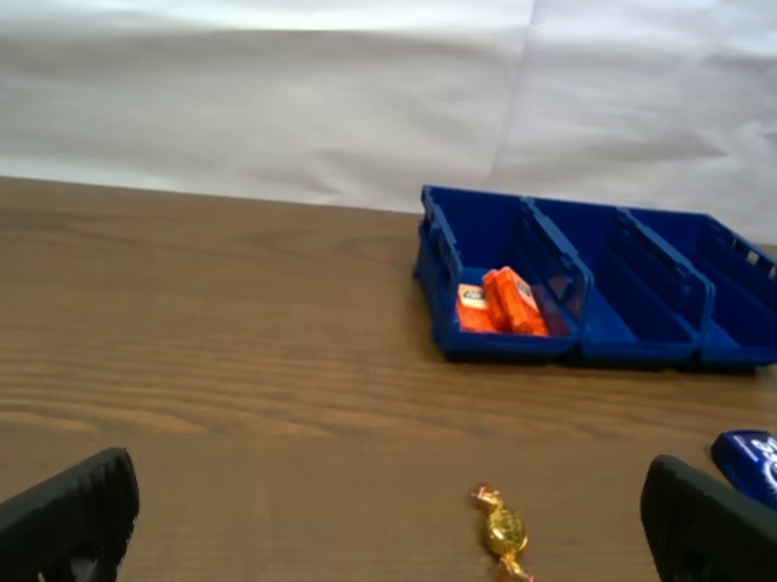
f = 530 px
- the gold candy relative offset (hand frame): right 5.7 cm, down 15.6 cm and forward 12.2 cm
